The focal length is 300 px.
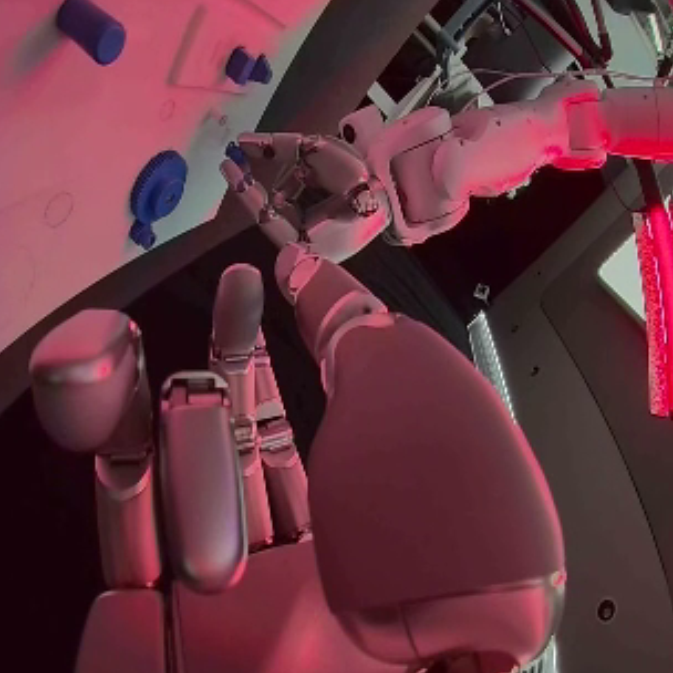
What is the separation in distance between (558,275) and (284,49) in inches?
108.61

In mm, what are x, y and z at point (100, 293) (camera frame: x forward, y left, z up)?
(258, 248, 41)

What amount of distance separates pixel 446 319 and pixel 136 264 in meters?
2.45

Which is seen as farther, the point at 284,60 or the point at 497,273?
the point at 497,273

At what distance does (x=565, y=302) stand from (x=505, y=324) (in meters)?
0.56

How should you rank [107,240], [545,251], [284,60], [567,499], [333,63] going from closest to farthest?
[107,240]
[284,60]
[333,63]
[567,499]
[545,251]

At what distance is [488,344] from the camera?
2443mm

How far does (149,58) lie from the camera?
0.14 metres

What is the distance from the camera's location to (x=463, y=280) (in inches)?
106.34

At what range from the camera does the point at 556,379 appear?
169.0cm

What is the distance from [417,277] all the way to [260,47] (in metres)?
2.29

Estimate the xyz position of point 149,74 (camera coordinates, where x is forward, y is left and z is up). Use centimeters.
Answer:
(15.2, 12.4, 14.6)

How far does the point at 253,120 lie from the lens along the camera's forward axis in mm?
323

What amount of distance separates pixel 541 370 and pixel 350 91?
6.534 ft

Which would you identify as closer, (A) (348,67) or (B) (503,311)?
(A) (348,67)

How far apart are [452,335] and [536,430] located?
3.226 feet

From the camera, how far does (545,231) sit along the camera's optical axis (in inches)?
97.13

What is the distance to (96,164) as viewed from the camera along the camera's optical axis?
161mm

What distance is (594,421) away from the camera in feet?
4.33

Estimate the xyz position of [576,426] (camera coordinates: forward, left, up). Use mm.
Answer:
(1401, -1411, -390)

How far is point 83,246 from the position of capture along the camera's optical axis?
0.637 feet

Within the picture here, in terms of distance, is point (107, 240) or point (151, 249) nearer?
point (107, 240)

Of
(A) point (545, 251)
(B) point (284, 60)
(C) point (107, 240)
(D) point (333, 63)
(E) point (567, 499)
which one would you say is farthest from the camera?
(A) point (545, 251)
